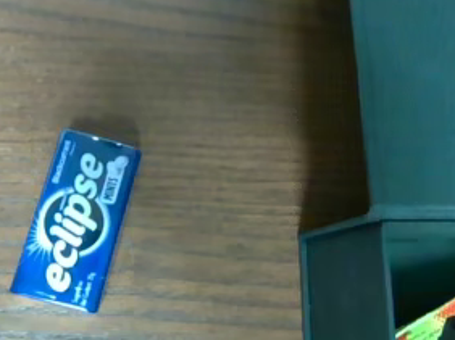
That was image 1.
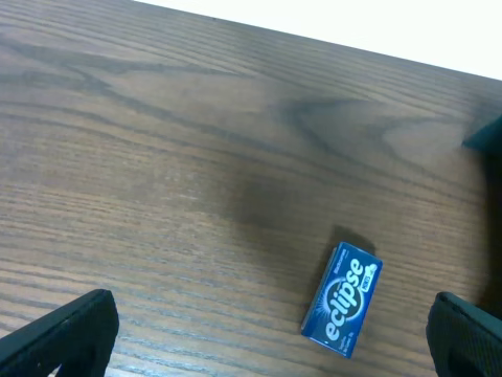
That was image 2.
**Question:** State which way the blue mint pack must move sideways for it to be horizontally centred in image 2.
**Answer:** left

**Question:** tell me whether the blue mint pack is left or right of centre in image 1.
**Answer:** left

